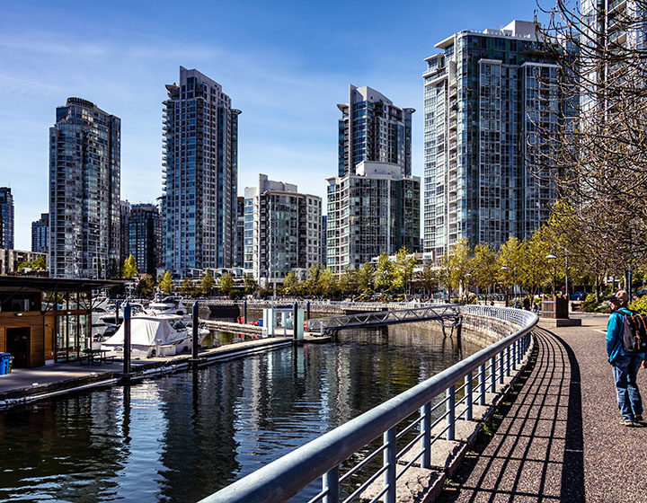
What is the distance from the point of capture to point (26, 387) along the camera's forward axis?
74.3 ft

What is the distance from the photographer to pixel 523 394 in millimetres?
12672

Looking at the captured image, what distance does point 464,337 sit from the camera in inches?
2208

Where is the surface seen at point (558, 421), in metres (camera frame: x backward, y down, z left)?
(-9.67, 2.99, -4.13)

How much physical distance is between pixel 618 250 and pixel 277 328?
43209mm

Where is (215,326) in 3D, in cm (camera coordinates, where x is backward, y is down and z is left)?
(-6781, 925, 1335)

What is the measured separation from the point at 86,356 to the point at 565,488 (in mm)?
29677

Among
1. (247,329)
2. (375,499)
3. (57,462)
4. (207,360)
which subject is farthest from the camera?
(247,329)

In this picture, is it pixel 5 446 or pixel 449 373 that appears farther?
pixel 5 446

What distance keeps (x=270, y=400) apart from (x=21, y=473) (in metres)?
11.7

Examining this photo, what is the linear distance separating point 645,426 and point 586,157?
25.2 feet

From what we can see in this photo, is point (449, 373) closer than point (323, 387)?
Yes

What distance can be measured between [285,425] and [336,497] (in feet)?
56.5

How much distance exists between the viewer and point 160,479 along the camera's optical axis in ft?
47.8

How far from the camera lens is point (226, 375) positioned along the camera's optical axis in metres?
31.5

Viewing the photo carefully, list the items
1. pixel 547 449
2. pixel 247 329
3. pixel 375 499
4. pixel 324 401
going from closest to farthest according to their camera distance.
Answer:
pixel 375 499
pixel 547 449
pixel 324 401
pixel 247 329

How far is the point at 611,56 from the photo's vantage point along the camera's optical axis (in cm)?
815

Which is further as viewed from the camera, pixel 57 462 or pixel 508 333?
pixel 508 333

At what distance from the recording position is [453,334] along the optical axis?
59250mm

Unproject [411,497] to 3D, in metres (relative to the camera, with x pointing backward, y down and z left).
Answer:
(-5.65, 2.53, -0.90)

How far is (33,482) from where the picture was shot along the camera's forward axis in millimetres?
14367

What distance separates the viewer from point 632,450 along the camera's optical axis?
7809 mm

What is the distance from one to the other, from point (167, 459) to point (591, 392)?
1166 cm
